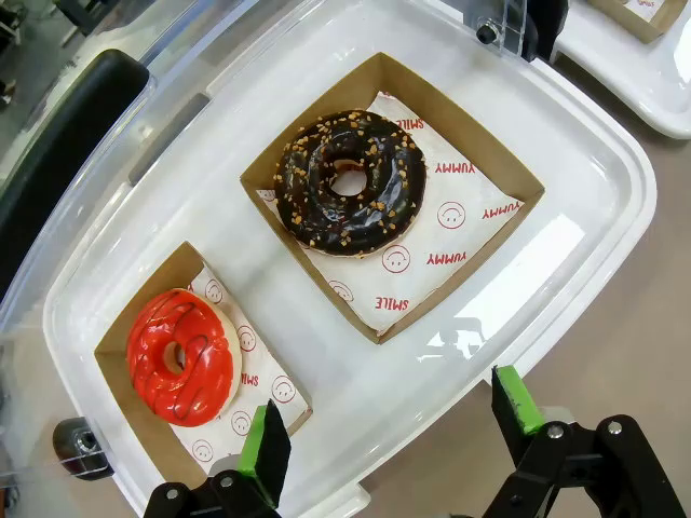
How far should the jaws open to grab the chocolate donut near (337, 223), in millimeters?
about 92 millimetres
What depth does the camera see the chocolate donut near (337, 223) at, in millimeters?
about 225 millimetres
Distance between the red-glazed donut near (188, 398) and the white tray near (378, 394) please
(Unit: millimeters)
about 122 millimetres
